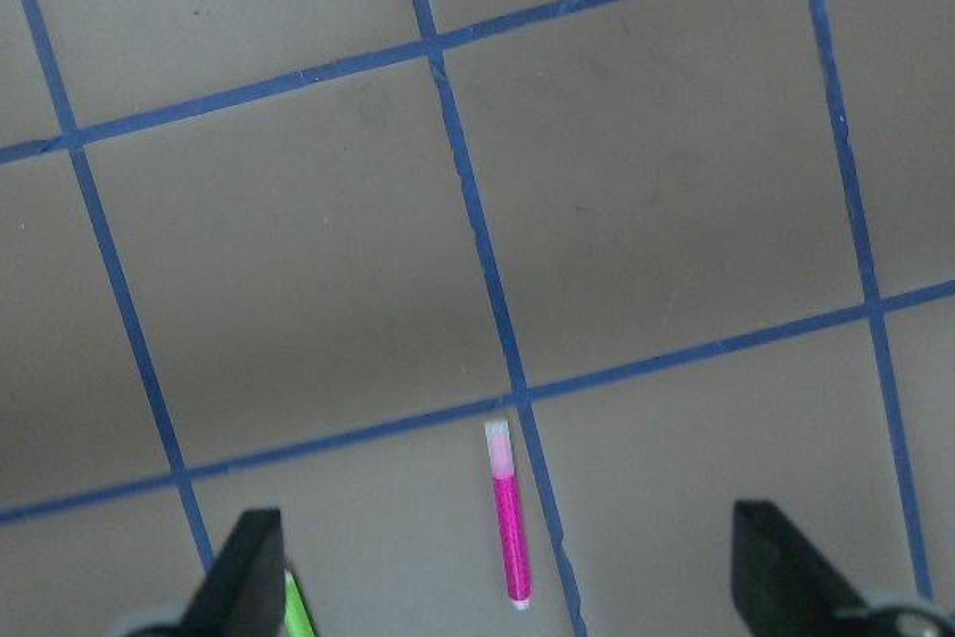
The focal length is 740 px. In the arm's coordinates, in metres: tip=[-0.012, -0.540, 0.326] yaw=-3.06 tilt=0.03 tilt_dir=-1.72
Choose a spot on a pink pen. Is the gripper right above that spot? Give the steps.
Pink pen: pixel (497, 430)
Where the gripper would land: (465, 300)
Gap right in the picture ≈ 0.019 m
Gap up in the picture ≈ -0.088 m
Picture right, in the arm's axes = (cos(yaw), sin(yaw)) = (cos(-3.06), sin(-3.06)) = (-0.997, -0.082)
Picture up, in the arm's axes = (-sin(yaw), cos(yaw)) = (0.082, -0.997)
Move = gap right * picture right + gap up * picture up = 0.019 * (-0.997, -0.082) + (-0.088) * (0.082, -0.997) = (-0.026, 0.086) m
Goal = tip + move = (-0.012, -0.540) + (-0.026, 0.086) = (-0.038, -0.454) m
Distance to move = sqrt((-0.026)^2 + 0.086^2) = 0.090 m
Lined up (within 0.02 m)? 0.090 >= 0.02, so no
